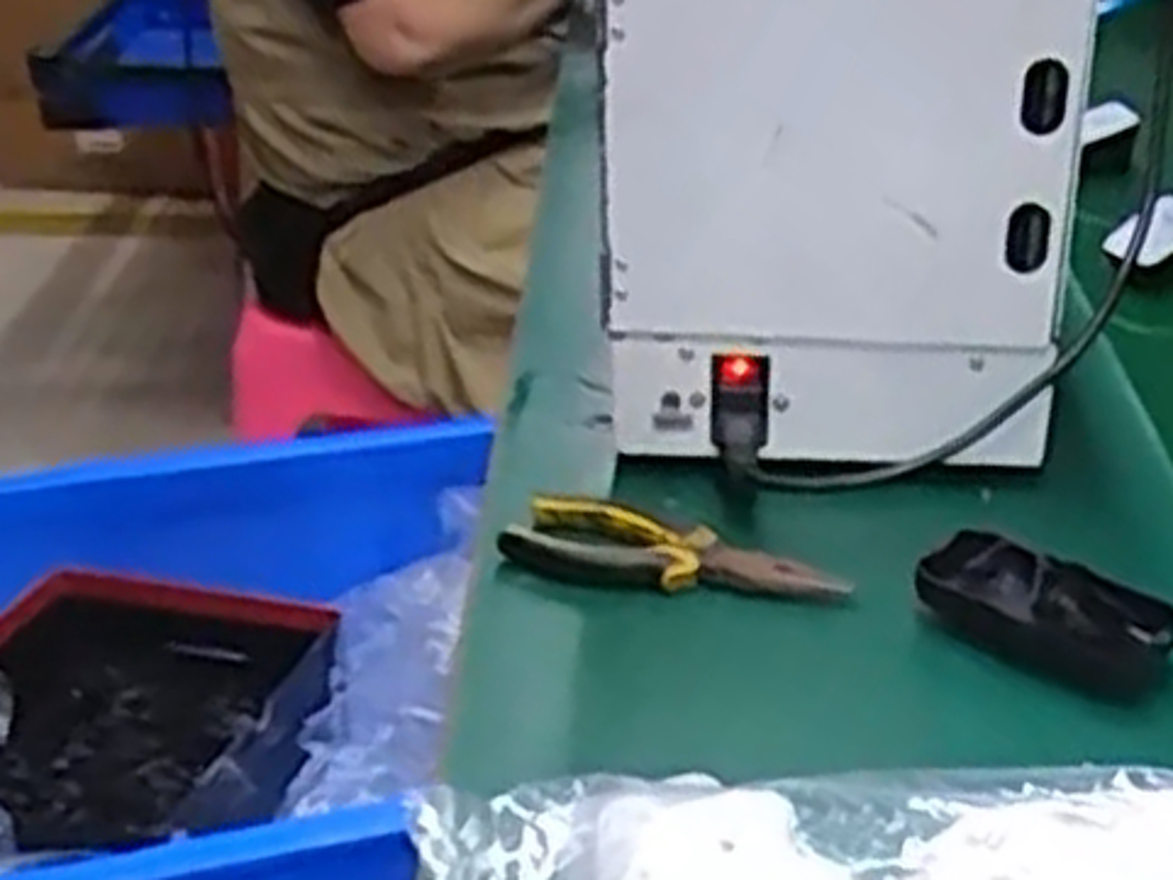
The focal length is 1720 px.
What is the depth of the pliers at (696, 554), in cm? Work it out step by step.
Opposite edges: (500, 532), (852, 591)
Physical size across the line of sight ≈ 15.9 cm
Apparent size = √((852 − 500)² + (591 − 532)²) = 357 px
Depth = focal length × physical size / apparent size = 1720 × 15.9 / 357 = 76.6 cm
